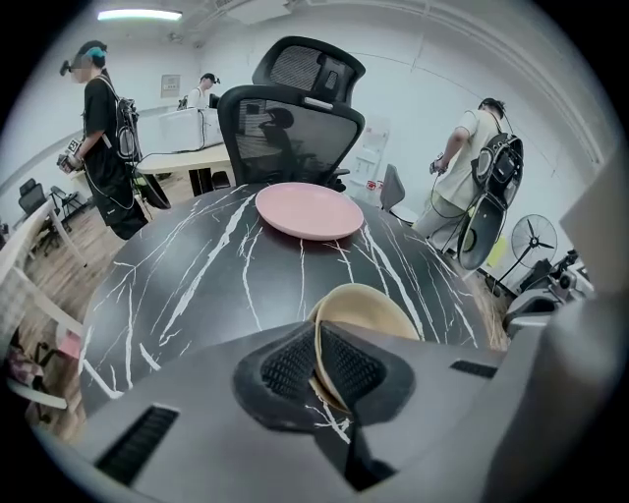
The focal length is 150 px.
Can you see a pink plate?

Yes.

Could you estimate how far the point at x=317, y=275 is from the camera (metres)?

0.23m.

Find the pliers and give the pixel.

No pliers in view.

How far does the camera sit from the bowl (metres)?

0.15m.

